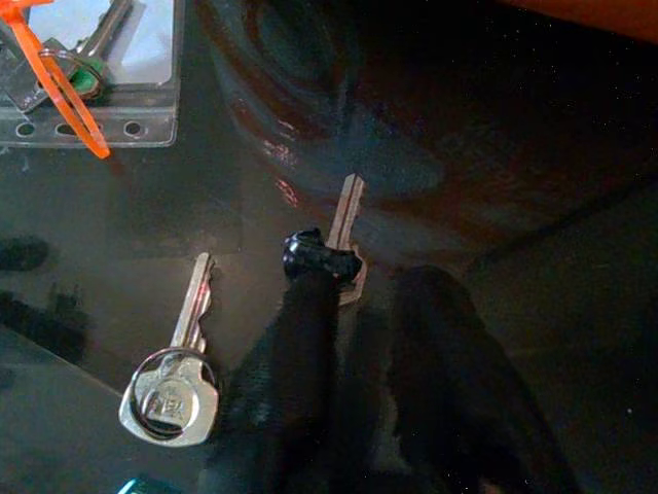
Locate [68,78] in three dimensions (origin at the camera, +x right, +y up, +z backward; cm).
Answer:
(-8.1, 5.1, -12.9)

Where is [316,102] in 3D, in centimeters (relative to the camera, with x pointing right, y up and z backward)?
(-0.4, 4.9, -14.5)

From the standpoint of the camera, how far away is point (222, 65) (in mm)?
147

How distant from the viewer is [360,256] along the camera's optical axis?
0.415 ft

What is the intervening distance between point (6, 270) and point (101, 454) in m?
0.061

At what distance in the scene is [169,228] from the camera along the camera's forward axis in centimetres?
12.7

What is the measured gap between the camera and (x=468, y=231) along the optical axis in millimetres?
134

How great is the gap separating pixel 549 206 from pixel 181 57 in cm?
13.7

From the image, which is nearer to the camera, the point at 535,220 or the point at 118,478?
the point at 118,478

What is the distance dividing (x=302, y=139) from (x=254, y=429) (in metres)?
0.101

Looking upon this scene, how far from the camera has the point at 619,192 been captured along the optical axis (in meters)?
0.140

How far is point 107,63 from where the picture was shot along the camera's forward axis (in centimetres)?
13.8

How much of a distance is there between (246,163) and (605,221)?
0.120 meters

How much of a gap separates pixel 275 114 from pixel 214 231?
4.6cm

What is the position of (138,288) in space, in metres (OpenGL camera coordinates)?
(-0.055, -0.013, -0.120)

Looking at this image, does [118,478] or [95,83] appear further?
[95,83]

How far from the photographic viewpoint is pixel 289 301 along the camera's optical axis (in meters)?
0.083

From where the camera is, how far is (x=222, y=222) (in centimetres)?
12.8

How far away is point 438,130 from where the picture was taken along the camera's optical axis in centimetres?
14.4

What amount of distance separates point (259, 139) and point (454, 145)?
0.067 metres

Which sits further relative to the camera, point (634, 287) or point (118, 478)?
point (634, 287)
